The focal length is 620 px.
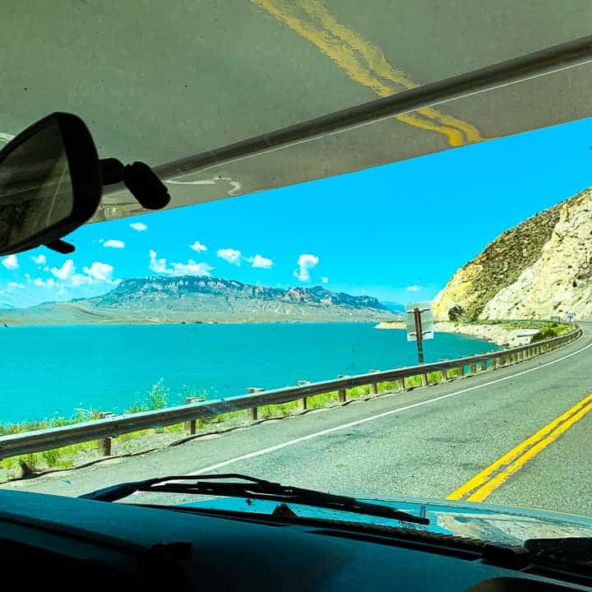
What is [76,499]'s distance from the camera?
7.02 ft

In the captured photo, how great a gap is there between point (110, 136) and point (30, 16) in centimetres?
113

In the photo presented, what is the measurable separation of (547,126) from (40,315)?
11.0ft

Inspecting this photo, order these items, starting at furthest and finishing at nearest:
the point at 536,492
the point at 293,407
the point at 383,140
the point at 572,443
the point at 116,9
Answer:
the point at 293,407
the point at 572,443
the point at 536,492
the point at 383,140
the point at 116,9

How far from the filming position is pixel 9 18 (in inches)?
82.7

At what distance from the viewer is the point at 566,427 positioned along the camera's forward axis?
924cm

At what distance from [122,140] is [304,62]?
119 centimetres

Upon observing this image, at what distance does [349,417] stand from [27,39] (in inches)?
369

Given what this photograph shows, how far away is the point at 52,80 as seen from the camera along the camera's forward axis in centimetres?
258

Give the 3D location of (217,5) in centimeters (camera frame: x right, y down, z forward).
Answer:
(-27, -102, 216)

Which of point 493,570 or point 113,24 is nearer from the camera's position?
point 493,570

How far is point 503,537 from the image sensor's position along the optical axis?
2.23 meters

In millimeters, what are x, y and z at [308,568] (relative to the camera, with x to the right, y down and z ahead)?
(31, 653, 1478)

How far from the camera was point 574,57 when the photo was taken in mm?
2516

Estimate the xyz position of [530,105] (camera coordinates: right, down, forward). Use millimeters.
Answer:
(1190, -965, 3129)

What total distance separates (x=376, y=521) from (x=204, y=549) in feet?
3.13

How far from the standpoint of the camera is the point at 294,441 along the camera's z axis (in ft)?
27.7

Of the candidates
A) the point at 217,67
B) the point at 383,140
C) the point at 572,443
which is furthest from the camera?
the point at 572,443

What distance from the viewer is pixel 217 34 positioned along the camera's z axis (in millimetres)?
2346

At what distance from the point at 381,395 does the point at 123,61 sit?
1294 centimetres

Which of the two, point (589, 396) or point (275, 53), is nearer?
point (275, 53)

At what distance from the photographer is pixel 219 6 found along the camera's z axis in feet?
7.11

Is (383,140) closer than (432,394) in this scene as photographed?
Yes
